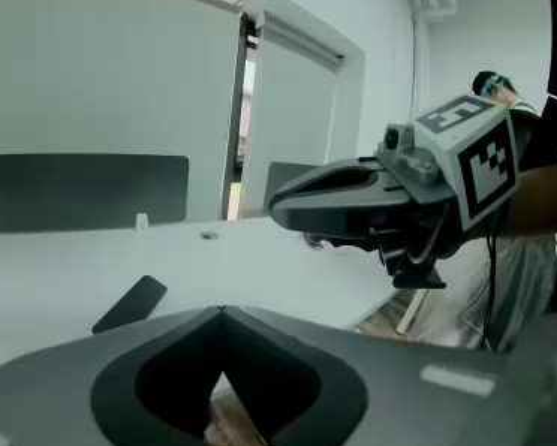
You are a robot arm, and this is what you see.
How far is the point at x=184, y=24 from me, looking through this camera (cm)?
66.8 centimetres.
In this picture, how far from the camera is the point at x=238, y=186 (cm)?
121.0 centimetres.
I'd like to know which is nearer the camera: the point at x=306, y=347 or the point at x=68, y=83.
The point at x=306, y=347.
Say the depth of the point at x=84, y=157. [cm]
47.5 centimetres.
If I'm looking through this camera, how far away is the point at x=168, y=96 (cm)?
74.0 centimetres.
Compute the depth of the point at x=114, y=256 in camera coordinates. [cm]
48.5 centimetres.
